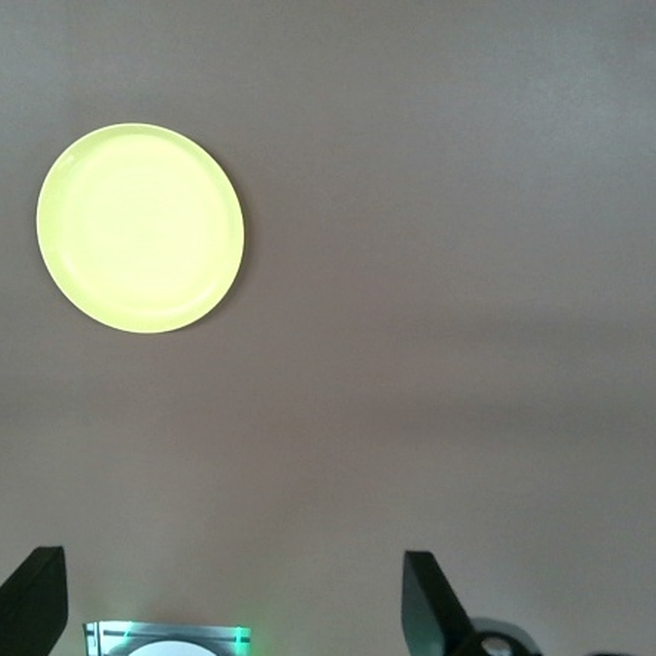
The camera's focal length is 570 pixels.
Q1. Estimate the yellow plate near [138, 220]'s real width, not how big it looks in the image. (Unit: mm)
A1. 186 millimetres

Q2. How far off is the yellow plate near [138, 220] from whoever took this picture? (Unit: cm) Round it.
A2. 52 centimetres

